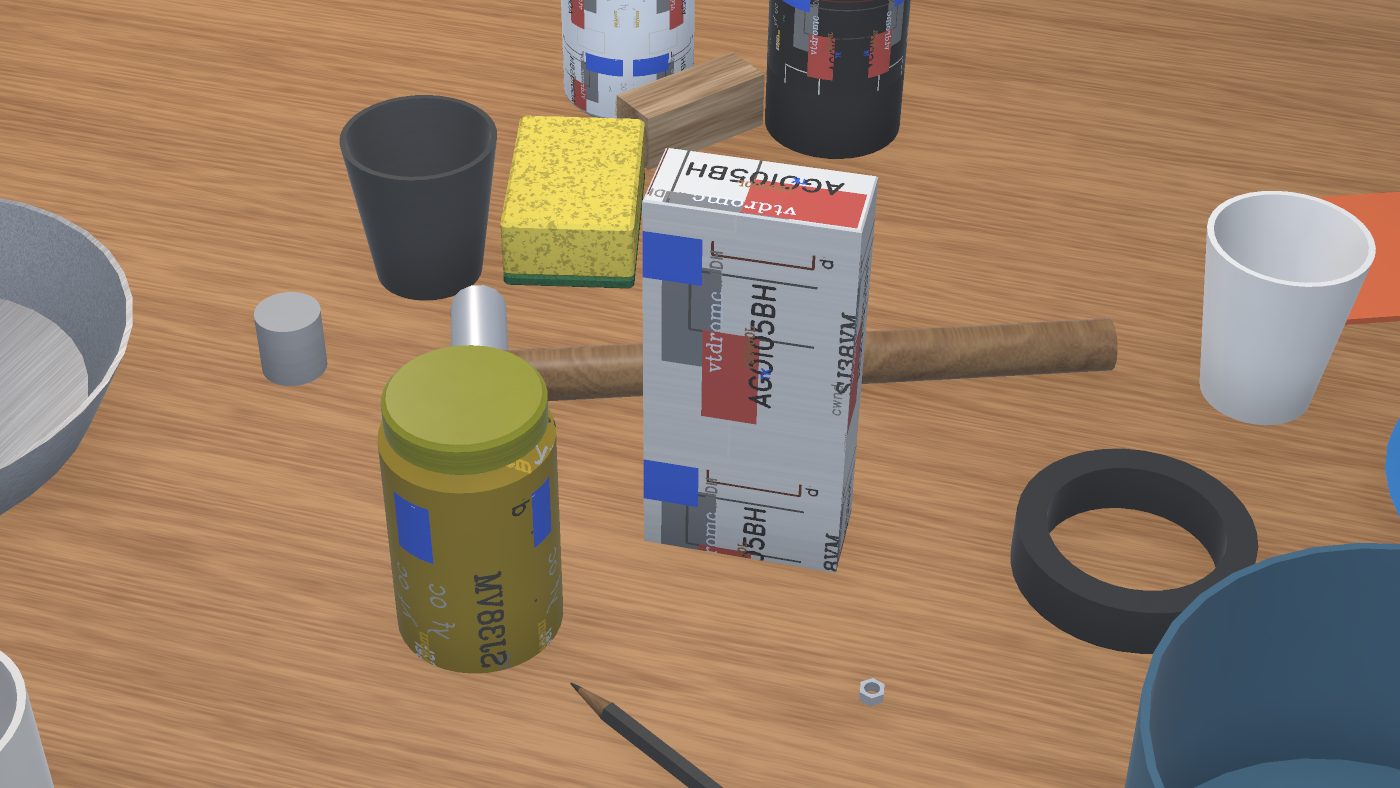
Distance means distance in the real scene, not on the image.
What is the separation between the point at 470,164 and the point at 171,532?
0.23m

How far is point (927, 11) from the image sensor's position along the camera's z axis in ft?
4.20

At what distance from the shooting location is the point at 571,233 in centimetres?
103.7

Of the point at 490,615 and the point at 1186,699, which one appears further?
the point at 490,615

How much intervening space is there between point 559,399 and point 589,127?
0.615 ft

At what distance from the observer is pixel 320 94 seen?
1.20 metres

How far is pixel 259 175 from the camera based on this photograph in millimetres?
1132

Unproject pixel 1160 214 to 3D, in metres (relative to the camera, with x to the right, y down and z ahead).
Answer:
(0.245, -0.095, 1.115)

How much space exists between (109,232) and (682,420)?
38.5cm

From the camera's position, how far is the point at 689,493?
892 millimetres

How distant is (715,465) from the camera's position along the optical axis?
0.88m

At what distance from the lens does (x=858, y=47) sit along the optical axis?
1108 millimetres

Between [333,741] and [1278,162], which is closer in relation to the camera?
[333,741]

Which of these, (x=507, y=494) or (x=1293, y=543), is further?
(x=1293, y=543)

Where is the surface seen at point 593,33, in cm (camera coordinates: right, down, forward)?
(-5.8, -19.6, 114.1)

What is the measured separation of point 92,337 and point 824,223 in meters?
0.40

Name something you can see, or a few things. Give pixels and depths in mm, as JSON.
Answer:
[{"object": "box", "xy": [753, 354], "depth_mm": 837}]

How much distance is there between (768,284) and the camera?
0.81m
